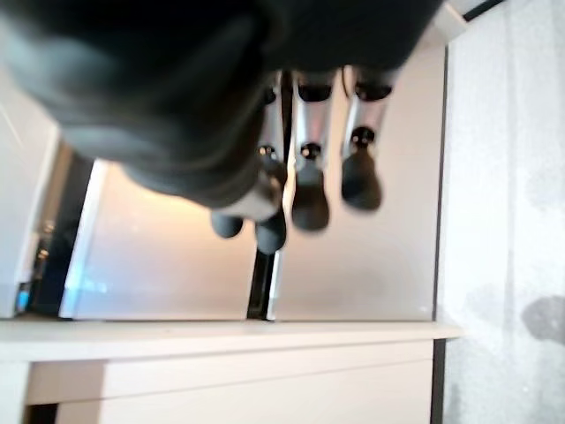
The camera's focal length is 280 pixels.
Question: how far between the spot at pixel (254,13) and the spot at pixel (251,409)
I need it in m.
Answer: around 0.477 m

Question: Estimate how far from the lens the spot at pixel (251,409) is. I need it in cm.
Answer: around 41.4 cm

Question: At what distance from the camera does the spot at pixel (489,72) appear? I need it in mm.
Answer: around 822 mm

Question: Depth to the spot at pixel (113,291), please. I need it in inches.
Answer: around 14.0 in

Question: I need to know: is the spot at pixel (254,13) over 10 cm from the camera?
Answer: no

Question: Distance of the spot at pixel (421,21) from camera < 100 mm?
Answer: yes

